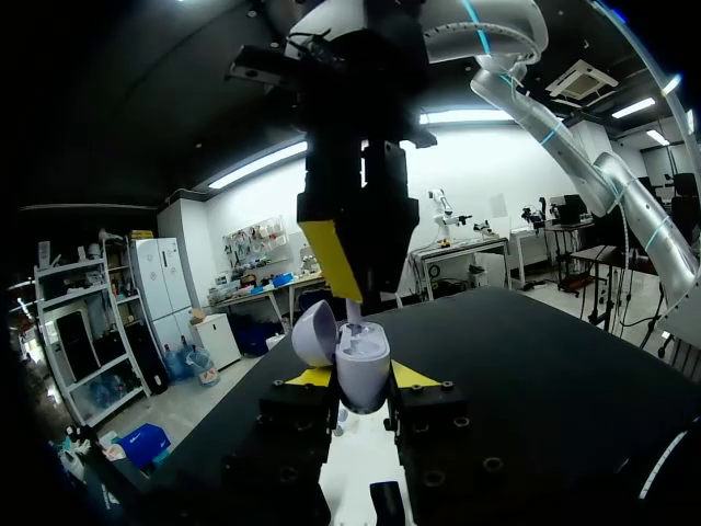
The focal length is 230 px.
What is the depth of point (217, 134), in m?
2.497
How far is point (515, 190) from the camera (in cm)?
275.8
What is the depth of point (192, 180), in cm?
270.5
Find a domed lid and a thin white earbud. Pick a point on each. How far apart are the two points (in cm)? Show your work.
Domed lid: pixel (314, 332), depth ≈ 9.2 cm
Thin white earbud: pixel (353, 313), depth ≈ 11.1 cm
Offset in the image plane ≈ 1.6 cm
Depth offset = 11.1 - 9.2 = 1.9 cm
Distance = √(offset in the image plane² + depth offset²) = √(1.6² + 1.9²) = 2.5 cm
